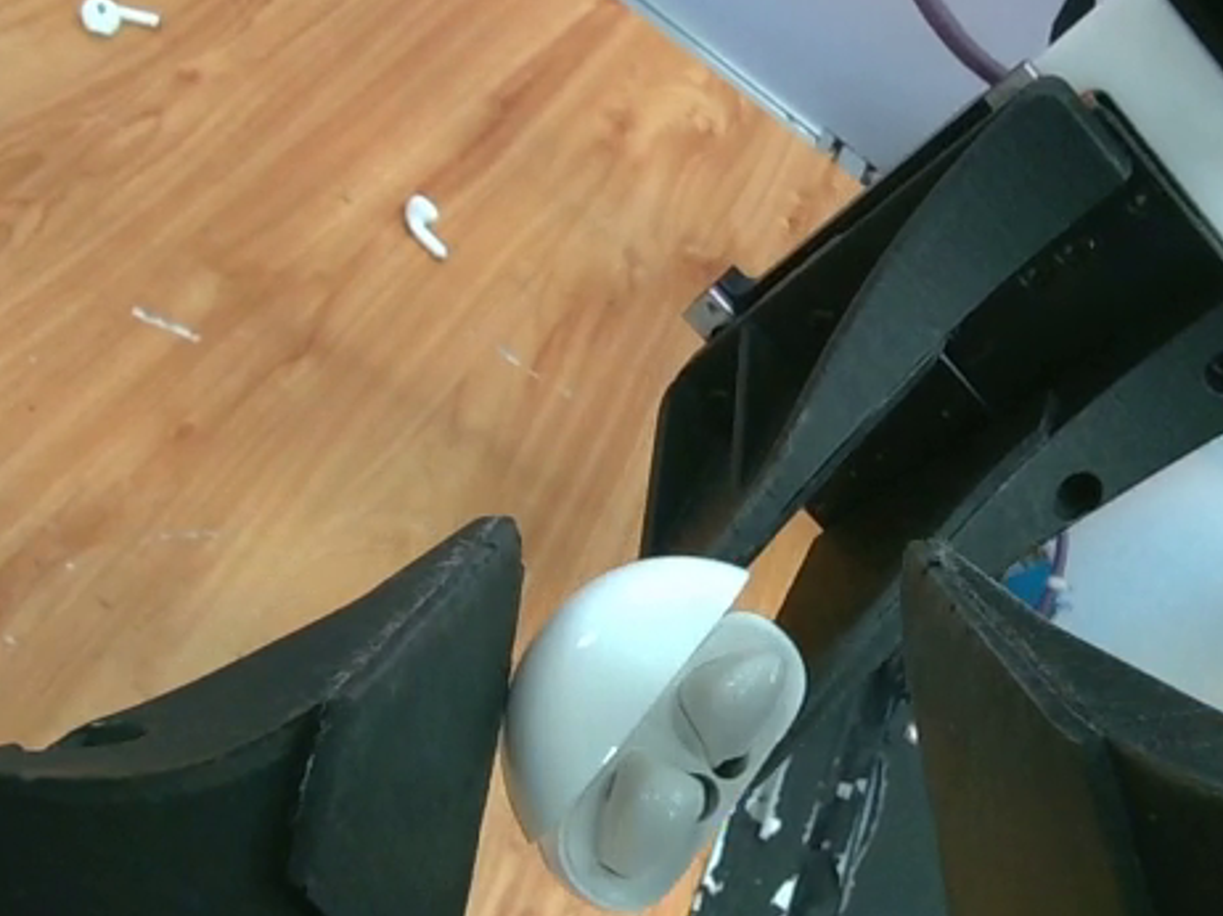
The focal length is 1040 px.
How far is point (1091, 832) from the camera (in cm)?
6.9
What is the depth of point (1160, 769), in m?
0.065
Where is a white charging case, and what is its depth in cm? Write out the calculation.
Pixel: (618, 784)
Endpoints: (543, 854), (741, 570)
Size in pixels = sqrt((741 - 543)^2 + (854 - 570)^2) = 346 px
Real size ≈ 4.6 cm
Distance from the camera = focal length * real size / size in pixels = 1040 * 4.6 / 346 = 13.8 cm
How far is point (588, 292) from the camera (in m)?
0.527
